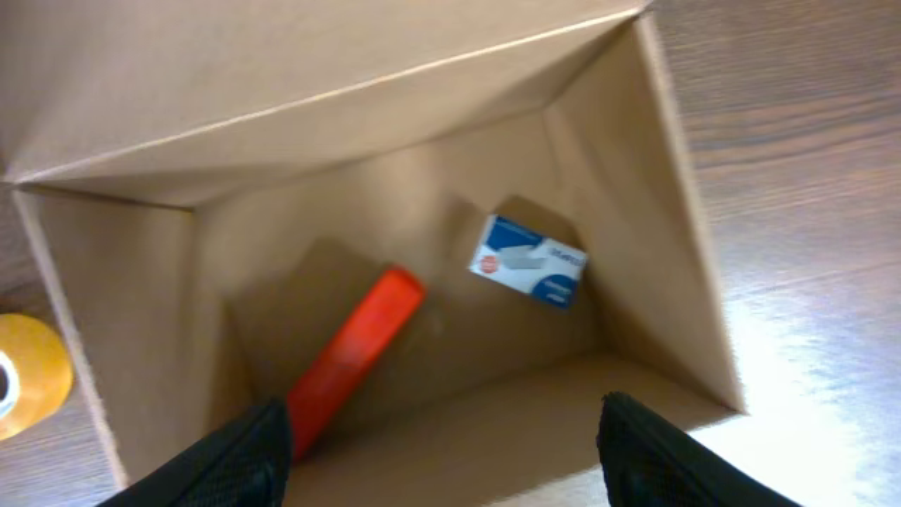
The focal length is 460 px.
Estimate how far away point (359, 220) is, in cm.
23.3
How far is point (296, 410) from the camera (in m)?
0.199
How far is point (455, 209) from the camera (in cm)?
23.7
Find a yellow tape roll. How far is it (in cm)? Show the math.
Location: (35, 366)
Endpoints: (36, 320), (36, 423)
Apparent size = 423 − 320 = 103 px
Physical size ≈ 4.8 cm
Distance = focal length × physical size ÷ apparent size = 460 × 4.8 ÷ 103 = 21.4 cm
